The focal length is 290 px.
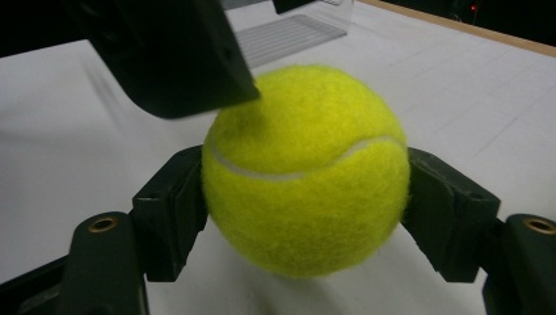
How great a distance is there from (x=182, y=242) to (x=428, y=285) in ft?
0.39

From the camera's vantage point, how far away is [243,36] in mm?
352

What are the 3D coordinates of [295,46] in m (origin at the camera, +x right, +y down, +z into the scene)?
(0.021, -0.127, 0.327)

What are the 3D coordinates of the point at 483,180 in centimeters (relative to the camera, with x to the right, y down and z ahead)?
(13.0, 1.5, 17.8)

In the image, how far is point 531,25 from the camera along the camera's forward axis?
1.26 metres

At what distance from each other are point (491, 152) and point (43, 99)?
36.2cm

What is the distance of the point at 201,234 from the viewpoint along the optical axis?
151 millimetres

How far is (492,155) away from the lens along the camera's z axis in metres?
0.20

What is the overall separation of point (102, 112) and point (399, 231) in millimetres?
238

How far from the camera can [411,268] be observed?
0.451ft

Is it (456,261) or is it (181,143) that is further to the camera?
(181,143)

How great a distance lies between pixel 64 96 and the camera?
0.25 metres

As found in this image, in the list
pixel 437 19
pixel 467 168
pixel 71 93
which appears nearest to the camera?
pixel 467 168

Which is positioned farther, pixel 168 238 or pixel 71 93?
pixel 71 93

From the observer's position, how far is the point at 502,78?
0.27 metres

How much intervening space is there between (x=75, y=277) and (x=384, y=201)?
61mm

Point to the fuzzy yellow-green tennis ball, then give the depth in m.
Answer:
(304,171), 0.056 m

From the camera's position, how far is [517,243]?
0.05 m
